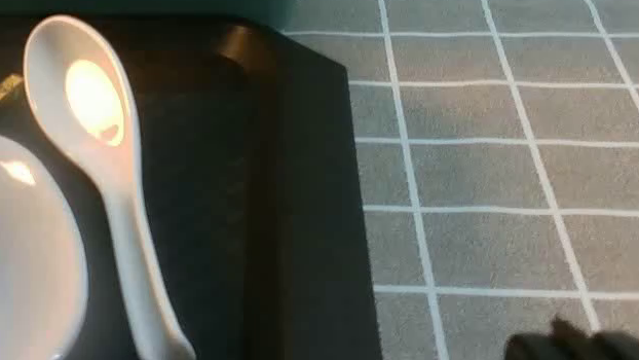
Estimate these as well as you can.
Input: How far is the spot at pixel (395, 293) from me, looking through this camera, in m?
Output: ~0.327 m
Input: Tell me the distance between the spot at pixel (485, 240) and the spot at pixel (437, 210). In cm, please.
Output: ~2.2 cm
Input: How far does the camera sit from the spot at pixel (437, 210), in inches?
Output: ~14.3 in
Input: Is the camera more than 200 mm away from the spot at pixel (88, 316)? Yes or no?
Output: yes
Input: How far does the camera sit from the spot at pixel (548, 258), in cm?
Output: ~34.8 cm
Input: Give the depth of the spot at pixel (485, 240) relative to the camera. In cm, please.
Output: ~35.2 cm
